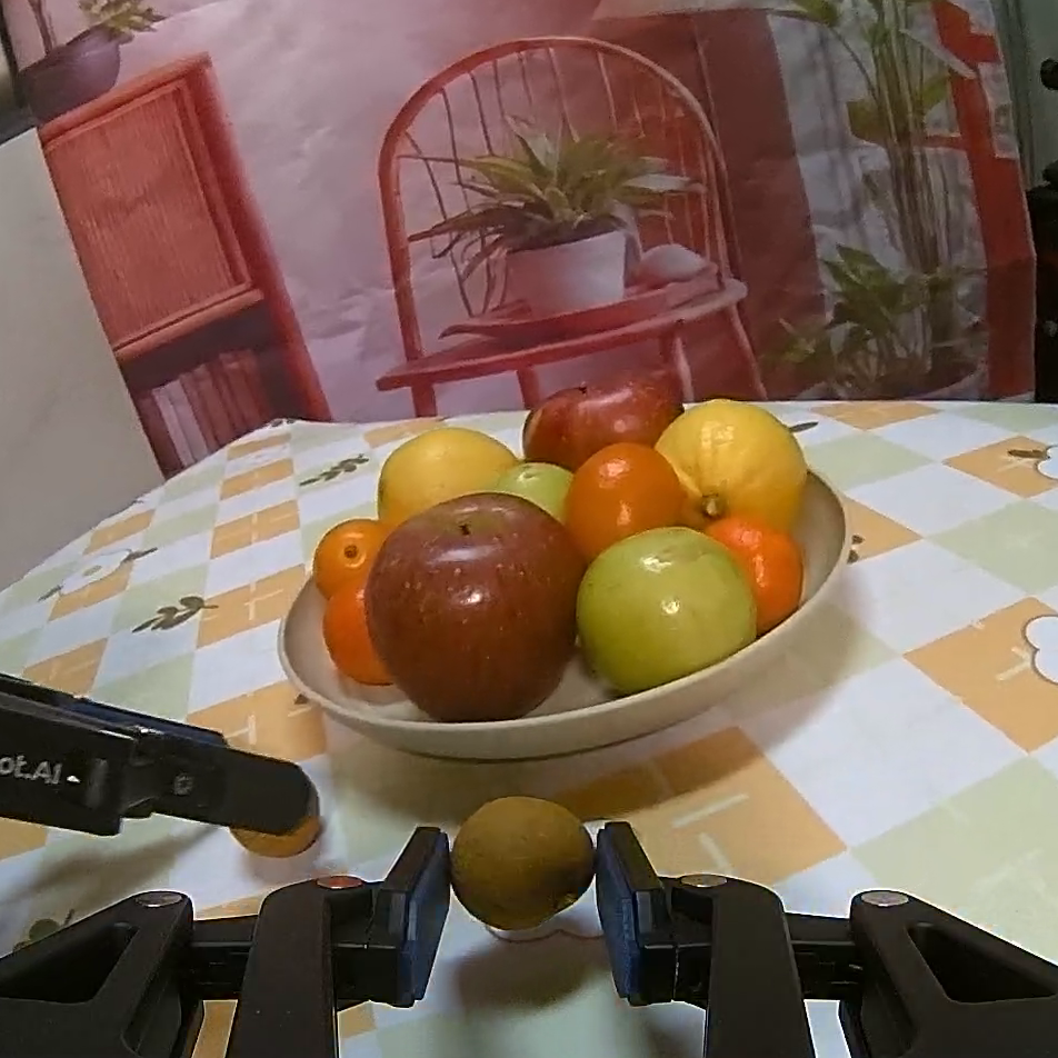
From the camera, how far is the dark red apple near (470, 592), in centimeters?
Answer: About 21.0cm.
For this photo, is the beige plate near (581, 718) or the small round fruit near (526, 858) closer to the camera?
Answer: The small round fruit.
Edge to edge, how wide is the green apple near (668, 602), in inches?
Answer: About 1.7in.
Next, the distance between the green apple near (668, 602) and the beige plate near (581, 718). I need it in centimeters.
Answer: About 3.5cm.
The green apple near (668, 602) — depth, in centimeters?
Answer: About 19.9cm.
